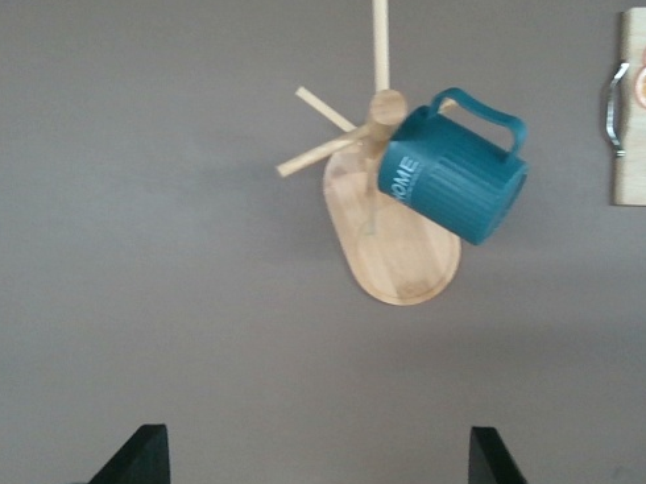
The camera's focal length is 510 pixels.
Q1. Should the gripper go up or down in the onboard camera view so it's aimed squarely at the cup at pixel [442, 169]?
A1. Up

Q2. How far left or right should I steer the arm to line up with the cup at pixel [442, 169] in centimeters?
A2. 7.9 cm to the right

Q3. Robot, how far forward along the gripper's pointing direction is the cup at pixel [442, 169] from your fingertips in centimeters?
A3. About 23.1 cm

